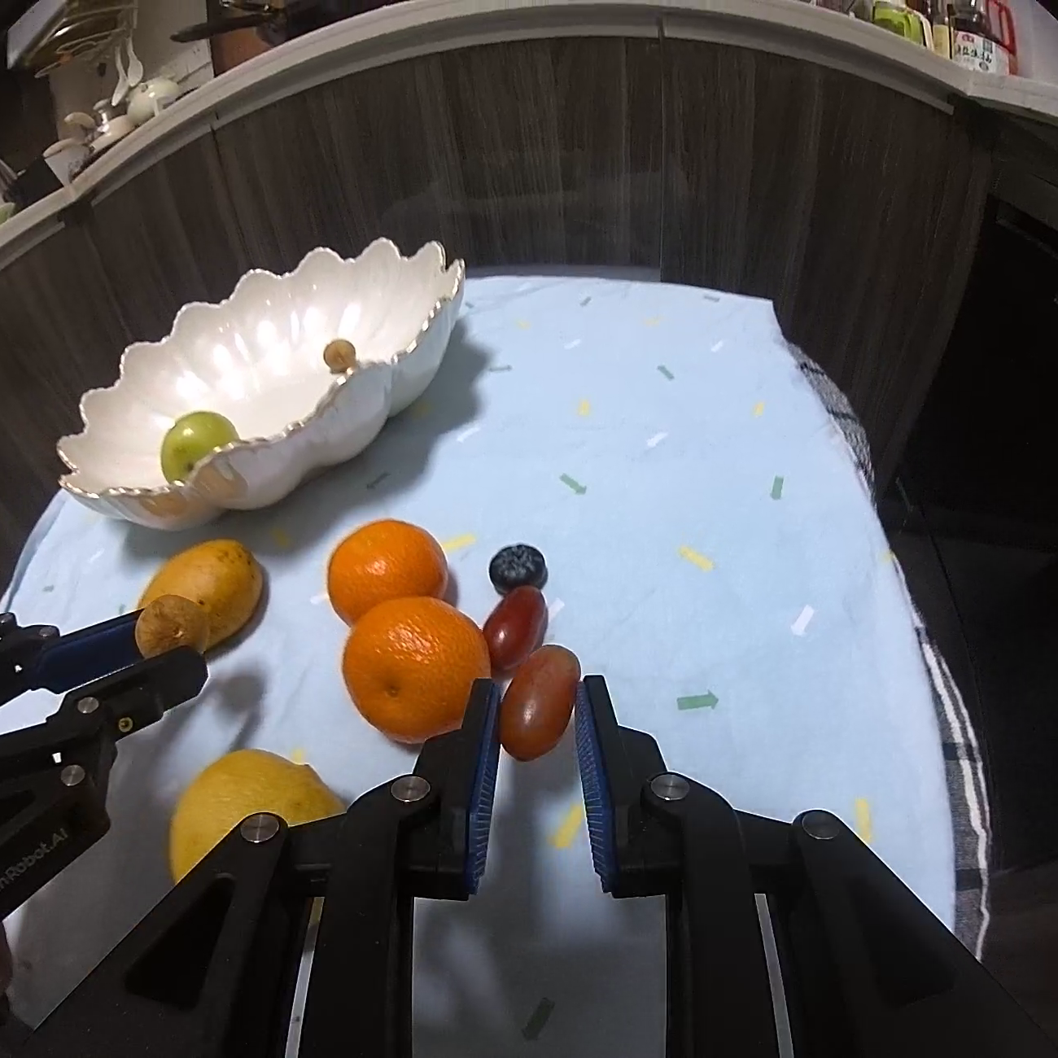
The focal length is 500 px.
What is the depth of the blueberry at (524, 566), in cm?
18.6
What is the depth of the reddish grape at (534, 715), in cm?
12.1
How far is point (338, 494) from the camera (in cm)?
24.0
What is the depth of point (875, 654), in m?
0.153
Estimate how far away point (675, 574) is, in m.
0.190
